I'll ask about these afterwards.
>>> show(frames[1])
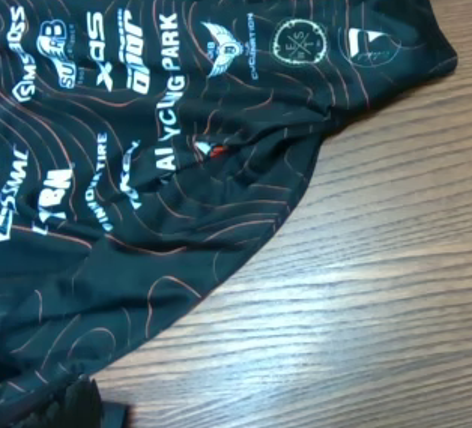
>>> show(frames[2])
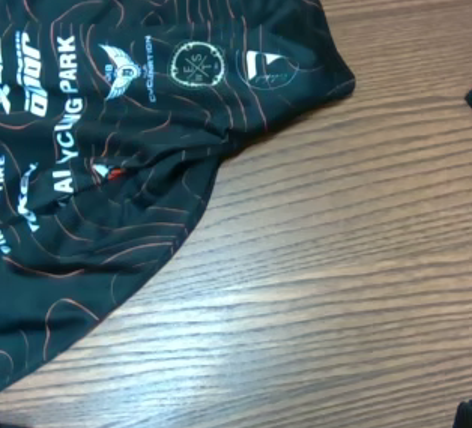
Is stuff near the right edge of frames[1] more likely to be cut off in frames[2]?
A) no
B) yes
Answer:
A) no
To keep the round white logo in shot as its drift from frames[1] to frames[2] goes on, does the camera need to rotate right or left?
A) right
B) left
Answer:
B) left
